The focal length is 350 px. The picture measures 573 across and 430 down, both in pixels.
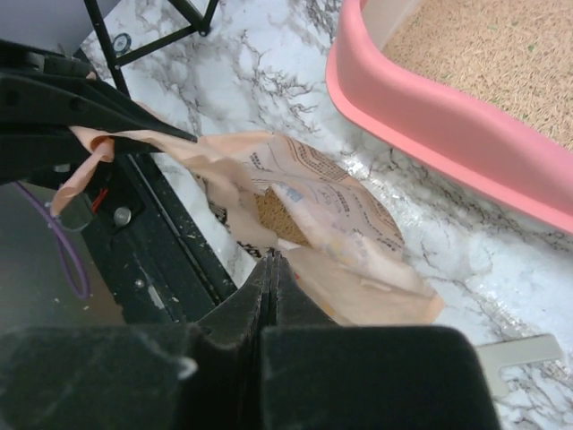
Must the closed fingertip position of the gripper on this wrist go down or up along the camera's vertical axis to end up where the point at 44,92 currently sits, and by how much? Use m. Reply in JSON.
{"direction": "up", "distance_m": 0.082}

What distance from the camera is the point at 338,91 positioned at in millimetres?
336

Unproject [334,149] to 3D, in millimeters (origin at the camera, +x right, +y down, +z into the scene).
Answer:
(54, -81, 419)

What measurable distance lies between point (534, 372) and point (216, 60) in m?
0.528

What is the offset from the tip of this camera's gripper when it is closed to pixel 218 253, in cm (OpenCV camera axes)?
(-8.1, 2.7, 29.1)

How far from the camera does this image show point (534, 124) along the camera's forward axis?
0.334 m

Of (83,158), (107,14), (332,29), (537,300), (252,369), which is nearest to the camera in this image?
(252,369)

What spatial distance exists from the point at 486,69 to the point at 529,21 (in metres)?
0.067

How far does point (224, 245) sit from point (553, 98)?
38.0 cm

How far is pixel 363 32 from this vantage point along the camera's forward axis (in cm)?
25.9

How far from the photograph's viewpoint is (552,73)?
33.9 centimetres

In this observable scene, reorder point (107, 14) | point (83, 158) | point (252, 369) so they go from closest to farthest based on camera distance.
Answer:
point (252, 369) → point (83, 158) → point (107, 14)

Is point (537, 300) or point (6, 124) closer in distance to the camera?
point (6, 124)

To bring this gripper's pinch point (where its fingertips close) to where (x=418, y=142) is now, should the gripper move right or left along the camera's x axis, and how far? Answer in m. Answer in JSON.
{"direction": "right", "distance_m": 0.117}

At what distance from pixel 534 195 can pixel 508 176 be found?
24 millimetres

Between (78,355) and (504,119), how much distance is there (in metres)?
0.268

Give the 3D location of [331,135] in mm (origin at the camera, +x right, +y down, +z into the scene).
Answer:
(52, -98, 424)

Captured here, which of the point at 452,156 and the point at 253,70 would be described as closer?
the point at 452,156

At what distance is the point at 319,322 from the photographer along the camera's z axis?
0.262ft

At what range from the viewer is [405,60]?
15.83 inches

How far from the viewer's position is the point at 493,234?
348 millimetres

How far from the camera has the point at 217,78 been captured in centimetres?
49.8

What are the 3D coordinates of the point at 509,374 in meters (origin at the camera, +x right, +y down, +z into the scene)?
(0.204, 0.146, 0.321)

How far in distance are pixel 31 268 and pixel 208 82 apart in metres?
0.400

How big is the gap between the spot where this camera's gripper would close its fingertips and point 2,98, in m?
0.147

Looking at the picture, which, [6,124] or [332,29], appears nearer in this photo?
[6,124]

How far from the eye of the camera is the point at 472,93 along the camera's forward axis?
363 millimetres
